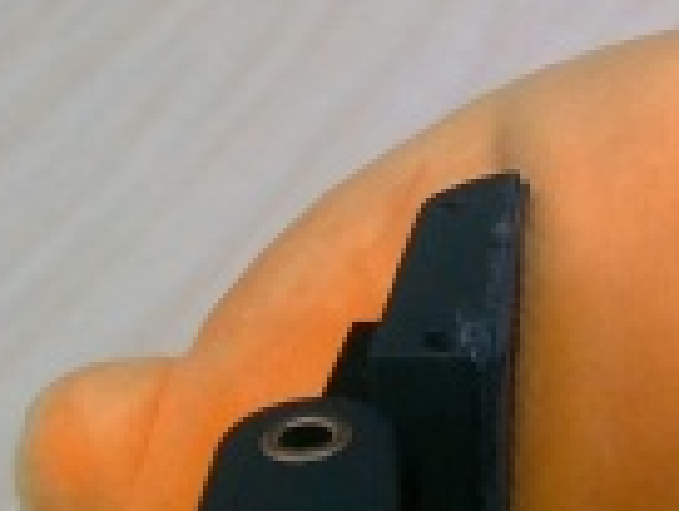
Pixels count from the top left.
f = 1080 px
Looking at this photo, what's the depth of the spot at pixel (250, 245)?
27.1 centimetres
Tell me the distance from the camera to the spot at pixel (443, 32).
29.4 centimetres
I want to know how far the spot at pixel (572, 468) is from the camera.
8.6 centimetres
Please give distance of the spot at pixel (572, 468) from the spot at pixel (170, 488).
3.7 centimetres
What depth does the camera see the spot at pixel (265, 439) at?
7.0 centimetres
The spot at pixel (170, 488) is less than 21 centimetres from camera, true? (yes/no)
Yes
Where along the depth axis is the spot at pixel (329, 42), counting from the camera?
30.6 centimetres
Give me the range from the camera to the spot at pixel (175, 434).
10.4 centimetres
